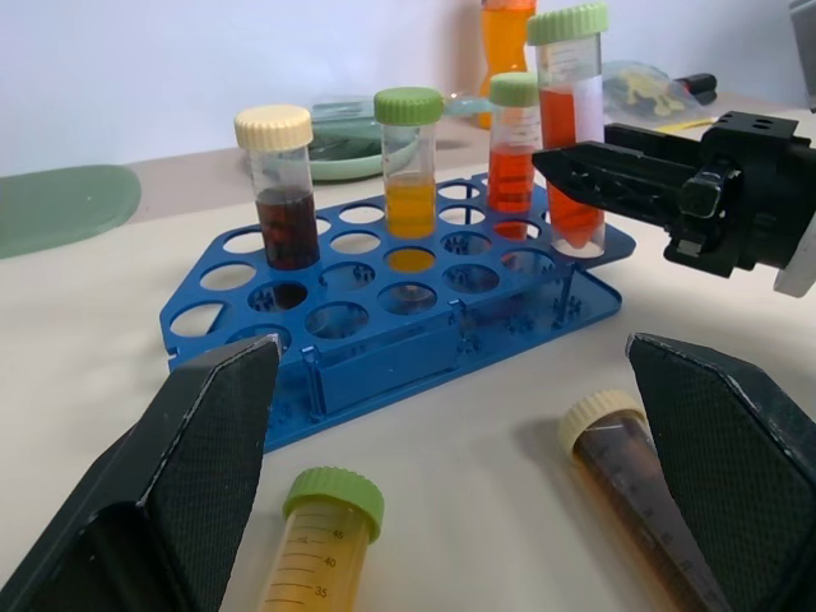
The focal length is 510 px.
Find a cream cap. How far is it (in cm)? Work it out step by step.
Position in the image: (282, 126)
Edge pixels: (236, 131), (311, 125)
Size in the image = sqrt((311 - 236)**2 + (131 - 125)**2) = 75 px
Real size ~ 3.2 cm
Depth = focal length * real size / size in the image = 510 * 3.2 / 75 = 21.8 cm
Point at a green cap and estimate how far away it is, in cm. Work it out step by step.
Position in the image: (319, 483)
Edge pixels: (292, 486), (383, 512)
Size in the image = sqrt((383 - 292)**2 + (512 - 486)**2) = 95 px
Real size ~ 3.2 cm
Depth = focal length * real size / size in the image = 510 * 3.2 / 95 = 17.2 cm
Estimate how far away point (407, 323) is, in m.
0.220
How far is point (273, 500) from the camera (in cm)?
19.5
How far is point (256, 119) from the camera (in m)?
0.217
